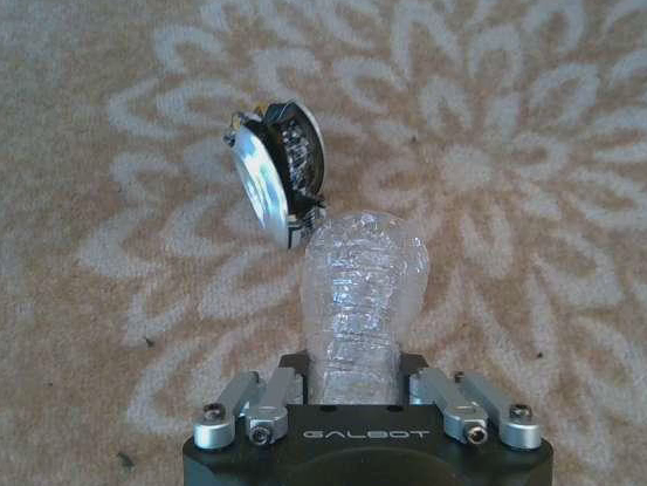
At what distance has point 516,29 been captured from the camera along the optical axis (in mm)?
305

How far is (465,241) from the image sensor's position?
0.259 meters

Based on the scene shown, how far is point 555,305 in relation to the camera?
9.63 inches

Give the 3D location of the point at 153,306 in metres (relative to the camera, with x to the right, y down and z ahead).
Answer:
(-0.096, 0.036, 0.258)

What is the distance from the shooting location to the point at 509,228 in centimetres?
26.0

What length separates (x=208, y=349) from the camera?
24.8cm

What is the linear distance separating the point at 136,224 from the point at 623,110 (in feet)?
0.999

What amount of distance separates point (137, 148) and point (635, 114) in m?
0.310

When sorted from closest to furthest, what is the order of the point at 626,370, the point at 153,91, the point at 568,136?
1. the point at 626,370
2. the point at 568,136
3. the point at 153,91

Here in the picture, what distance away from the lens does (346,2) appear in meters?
0.321

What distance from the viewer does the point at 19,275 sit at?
269 mm

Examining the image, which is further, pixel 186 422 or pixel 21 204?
pixel 21 204

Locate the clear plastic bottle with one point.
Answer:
(359, 298)

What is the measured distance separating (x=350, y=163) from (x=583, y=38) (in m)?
0.176

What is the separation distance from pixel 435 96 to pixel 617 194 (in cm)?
12.2

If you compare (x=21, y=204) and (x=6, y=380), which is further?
(x=21, y=204)

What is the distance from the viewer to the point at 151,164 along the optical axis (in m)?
0.288

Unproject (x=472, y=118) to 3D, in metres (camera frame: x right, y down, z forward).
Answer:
(0.092, -0.077, 0.285)
